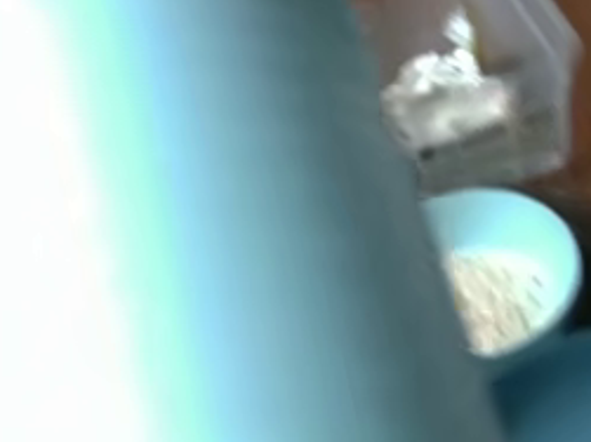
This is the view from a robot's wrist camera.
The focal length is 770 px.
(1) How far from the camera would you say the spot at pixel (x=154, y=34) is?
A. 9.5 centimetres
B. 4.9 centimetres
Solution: A
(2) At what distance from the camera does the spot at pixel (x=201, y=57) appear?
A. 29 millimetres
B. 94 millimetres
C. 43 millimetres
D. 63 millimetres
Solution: B
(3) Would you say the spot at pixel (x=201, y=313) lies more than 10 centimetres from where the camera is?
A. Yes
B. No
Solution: B
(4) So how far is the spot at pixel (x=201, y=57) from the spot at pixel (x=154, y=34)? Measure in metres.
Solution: 0.007 metres
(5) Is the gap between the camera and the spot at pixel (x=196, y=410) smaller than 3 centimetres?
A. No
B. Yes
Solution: A
